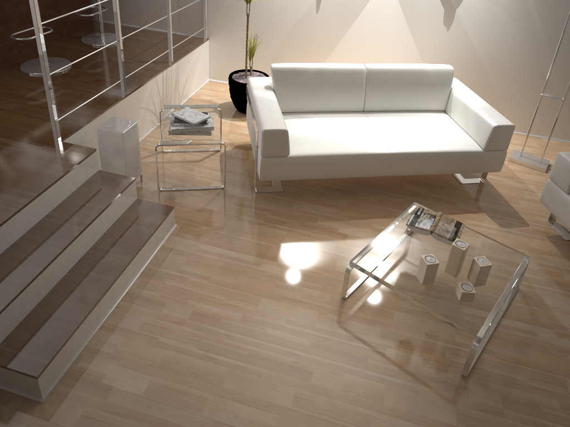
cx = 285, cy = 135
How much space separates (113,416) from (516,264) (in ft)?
6.81

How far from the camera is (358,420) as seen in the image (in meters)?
2.05

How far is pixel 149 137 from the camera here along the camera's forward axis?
13.2 ft

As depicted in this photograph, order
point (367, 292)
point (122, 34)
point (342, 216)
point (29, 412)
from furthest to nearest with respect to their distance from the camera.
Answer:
point (122, 34), point (342, 216), point (367, 292), point (29, 412)

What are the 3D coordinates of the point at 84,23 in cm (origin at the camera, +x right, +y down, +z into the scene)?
(-206, -116, 501)

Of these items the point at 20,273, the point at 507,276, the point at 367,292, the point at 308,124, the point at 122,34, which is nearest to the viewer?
the point at 20,273

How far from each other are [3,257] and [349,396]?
1.73 metres

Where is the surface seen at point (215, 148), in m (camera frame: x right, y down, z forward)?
(-0.56, 0.11, 3.91)

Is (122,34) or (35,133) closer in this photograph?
(35,133)

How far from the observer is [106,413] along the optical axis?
2.00 m

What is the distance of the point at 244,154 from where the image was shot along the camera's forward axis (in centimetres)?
388

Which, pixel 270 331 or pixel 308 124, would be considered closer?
pixel 270 331

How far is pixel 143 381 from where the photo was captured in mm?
2131

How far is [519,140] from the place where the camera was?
14.5 ft

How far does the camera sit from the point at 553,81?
14.0 feet

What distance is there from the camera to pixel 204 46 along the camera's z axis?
4.89 metres

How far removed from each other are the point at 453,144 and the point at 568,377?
157 cm

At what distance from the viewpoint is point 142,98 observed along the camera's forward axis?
12.7 feet

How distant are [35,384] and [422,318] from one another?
1.82 metres

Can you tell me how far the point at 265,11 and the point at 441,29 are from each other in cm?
163

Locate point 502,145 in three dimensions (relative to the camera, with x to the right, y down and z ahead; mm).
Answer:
(1522, 69, 3413)

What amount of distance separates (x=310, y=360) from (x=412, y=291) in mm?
589

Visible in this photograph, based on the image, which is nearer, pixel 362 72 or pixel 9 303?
pixel 9 303
